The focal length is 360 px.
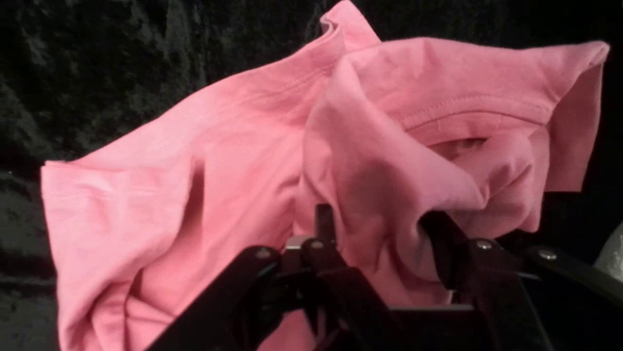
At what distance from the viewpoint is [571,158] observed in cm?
17.9

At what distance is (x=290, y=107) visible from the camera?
19.7 centimetres

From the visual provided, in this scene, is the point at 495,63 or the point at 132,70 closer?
the point at 495,63

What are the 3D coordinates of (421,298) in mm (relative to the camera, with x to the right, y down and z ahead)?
(47, 53, 155)

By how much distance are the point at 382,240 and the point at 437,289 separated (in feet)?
0.104

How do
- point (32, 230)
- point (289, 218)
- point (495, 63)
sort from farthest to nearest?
point (32, 230), point (289, 218), point (495, 63)

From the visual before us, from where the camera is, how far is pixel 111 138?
0.212 meters

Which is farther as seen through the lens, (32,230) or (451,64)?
(32,230)

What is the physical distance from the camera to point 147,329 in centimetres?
17.4

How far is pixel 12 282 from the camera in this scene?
201 millimetres

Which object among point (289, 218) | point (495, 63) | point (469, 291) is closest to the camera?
point (469, 291)

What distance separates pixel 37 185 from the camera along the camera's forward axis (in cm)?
20.7

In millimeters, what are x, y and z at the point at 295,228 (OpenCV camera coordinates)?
(-9, 26, 179)

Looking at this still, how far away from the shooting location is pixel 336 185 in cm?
15.7

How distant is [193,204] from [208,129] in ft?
0.136

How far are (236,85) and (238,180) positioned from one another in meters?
0.052

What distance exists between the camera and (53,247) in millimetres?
175

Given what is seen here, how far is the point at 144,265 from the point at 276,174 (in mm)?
80

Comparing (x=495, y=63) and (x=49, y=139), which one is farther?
(x=49, y=139)

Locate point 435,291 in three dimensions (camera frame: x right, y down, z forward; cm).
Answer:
(5.3, 4.9, 15.5)

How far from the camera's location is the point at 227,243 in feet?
0.600

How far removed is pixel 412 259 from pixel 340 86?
0.255 ft

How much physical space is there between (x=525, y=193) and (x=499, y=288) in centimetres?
8.6
